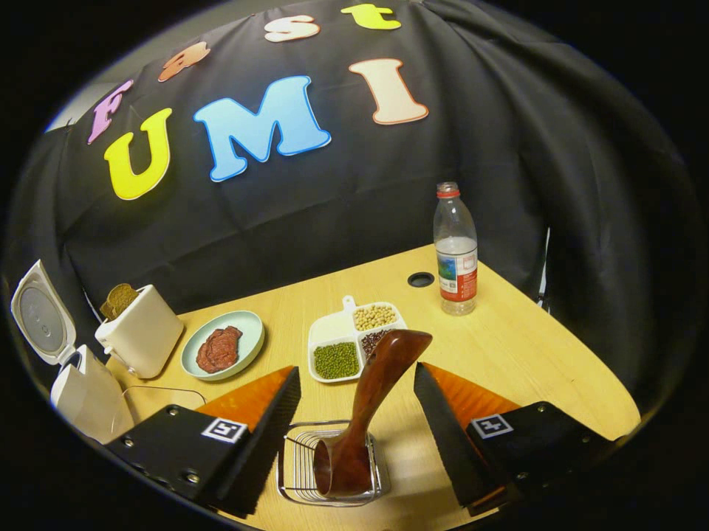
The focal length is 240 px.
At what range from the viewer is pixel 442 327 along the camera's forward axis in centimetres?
34.4

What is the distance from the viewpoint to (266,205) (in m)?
0.593

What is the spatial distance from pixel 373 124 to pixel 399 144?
0.317 ft

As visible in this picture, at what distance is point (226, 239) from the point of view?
0.614 m

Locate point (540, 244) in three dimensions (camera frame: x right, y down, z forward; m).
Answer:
(0.567, -0.076, 0.553)

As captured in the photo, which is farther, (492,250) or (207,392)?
(492,250)

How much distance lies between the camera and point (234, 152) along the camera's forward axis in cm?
51.9

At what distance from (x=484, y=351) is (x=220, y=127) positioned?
83.4 centimetres

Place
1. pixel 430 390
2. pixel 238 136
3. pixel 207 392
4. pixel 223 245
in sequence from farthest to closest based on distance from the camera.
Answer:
pixel 223 245, pixel 238 136, pixel 207 392, pixel 430 390

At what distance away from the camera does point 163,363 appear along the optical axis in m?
0.364

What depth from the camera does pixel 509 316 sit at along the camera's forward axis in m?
0.315

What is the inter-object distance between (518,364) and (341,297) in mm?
373

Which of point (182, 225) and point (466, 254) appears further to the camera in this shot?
point (182, 225)

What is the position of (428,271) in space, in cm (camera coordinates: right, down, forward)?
(16.6, 1.4, 51.1)

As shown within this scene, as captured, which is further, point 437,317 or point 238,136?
point 238,136

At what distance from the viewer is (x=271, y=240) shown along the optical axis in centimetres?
63.4

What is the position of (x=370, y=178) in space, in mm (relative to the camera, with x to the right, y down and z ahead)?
(43, -266, 593)

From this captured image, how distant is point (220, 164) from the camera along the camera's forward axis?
0.526 m

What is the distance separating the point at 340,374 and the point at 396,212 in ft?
1.648

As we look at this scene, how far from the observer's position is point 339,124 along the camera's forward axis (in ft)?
1.721

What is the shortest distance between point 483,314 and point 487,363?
108 mm

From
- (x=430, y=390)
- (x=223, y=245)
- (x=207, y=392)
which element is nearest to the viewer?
(x=430, y=390)

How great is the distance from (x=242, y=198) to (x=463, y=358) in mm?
652
